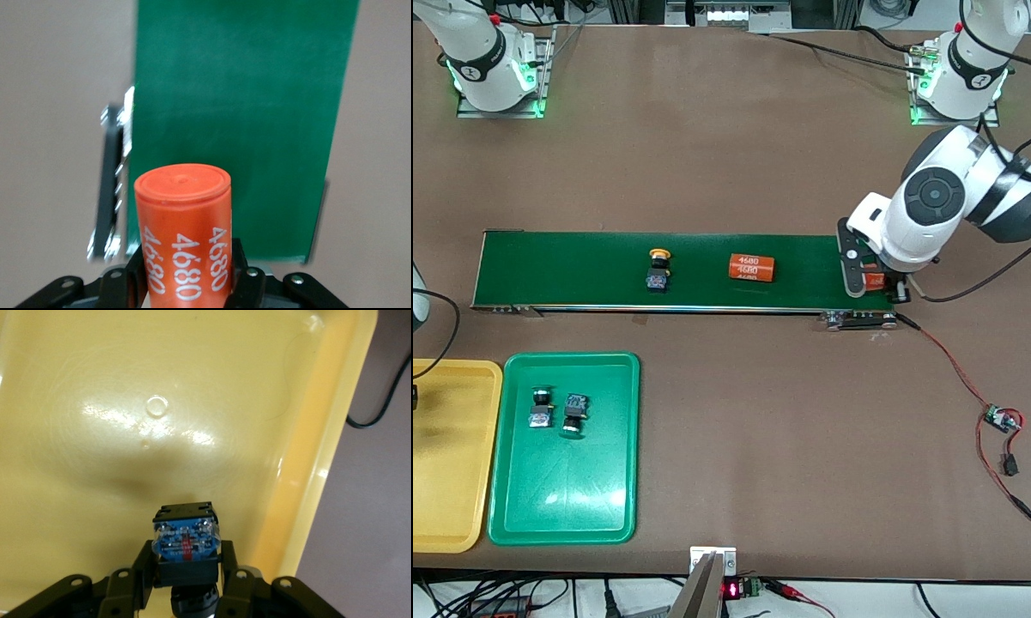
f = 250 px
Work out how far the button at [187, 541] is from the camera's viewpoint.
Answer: ~139 mm
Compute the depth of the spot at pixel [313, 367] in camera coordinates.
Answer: ~203 mm
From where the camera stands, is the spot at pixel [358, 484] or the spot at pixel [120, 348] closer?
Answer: The spot at pixel [120, 348]
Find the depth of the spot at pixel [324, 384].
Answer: ~192 mm
